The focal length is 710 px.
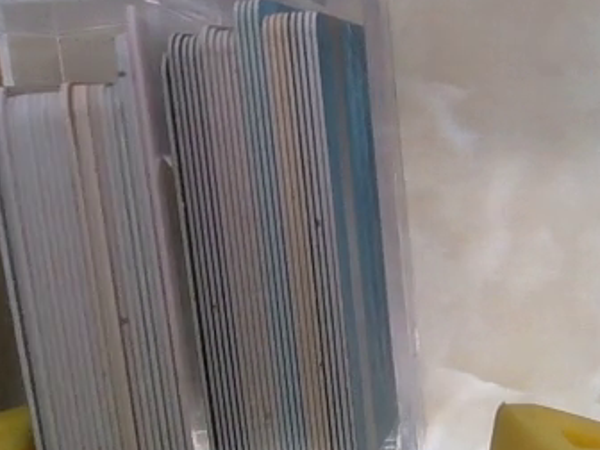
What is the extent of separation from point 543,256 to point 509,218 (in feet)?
0.043

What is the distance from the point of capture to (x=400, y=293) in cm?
16.3

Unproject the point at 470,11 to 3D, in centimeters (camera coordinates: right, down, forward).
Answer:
(3.8, -4.8, 15.5)

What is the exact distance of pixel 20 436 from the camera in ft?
0.265

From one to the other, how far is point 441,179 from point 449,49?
0.029m

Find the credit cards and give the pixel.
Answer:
[279,309]

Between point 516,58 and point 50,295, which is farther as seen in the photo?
point 516,58

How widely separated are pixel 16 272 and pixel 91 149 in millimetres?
16

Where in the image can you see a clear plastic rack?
(395, 274)

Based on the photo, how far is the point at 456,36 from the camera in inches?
6.11

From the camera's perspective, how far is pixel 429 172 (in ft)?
0.523

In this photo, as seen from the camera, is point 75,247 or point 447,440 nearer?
point 75,247

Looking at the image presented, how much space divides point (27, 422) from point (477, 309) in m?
0.112

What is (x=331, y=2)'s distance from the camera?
0.147m

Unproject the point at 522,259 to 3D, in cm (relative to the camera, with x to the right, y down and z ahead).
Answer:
(5.2, 0.8, 16.9)

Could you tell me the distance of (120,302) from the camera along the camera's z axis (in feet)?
0.250

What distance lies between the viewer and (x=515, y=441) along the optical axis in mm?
87

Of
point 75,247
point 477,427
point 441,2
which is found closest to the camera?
point 75,247

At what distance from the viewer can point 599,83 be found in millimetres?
165
